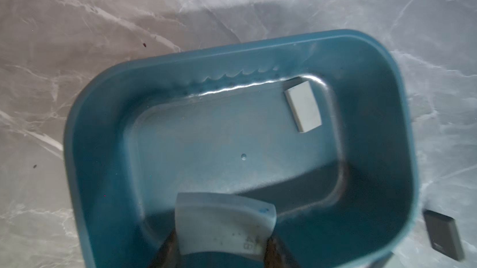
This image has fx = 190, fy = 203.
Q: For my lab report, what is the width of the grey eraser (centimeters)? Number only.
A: 3
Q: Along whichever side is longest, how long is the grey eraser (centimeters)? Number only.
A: 4
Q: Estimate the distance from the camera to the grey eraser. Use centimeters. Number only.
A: 19
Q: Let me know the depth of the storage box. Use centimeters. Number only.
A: 17
